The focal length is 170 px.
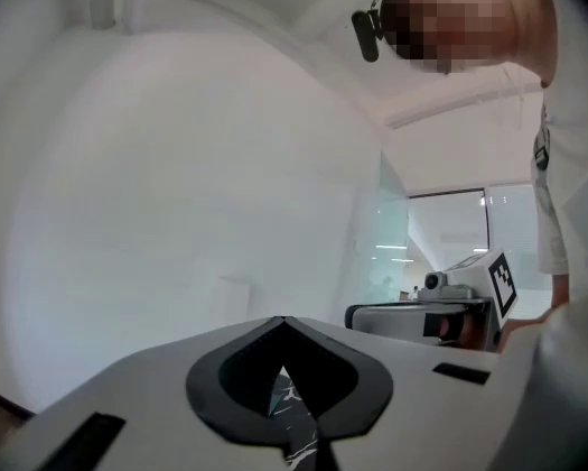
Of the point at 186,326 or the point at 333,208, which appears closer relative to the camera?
the point at 186,326

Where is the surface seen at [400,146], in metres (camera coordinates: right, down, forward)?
(1.517, -1.244, 2.026)

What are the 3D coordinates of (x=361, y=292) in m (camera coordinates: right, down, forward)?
(0.518, 0.433, 1.228)

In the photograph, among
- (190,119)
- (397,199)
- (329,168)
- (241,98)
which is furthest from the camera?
(397,199)

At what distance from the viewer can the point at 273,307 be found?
2.598 feet

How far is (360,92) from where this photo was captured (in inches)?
60.93

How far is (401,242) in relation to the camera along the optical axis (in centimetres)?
158.1

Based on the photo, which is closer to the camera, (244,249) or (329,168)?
(244,249)

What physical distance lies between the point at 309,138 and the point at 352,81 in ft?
4.367

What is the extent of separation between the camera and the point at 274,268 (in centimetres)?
79.7

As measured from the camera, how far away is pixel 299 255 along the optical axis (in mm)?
888

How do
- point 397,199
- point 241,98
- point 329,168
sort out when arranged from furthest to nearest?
point 397,199 > point 329,168 > point 241,98

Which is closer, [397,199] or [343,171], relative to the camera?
[343,171]

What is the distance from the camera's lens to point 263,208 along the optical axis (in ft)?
2.488

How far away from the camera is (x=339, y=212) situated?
108.0 centimetres

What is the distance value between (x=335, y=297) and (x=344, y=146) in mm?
1051

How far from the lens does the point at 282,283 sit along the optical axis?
82.4cm

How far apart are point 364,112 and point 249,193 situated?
1972 mm

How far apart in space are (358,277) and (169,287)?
117.1cm

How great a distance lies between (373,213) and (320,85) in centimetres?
105.0

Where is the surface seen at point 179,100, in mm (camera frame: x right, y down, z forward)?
(-469, -570, 500)

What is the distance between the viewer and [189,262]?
0.567 m

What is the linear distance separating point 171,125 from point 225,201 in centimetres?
38.9
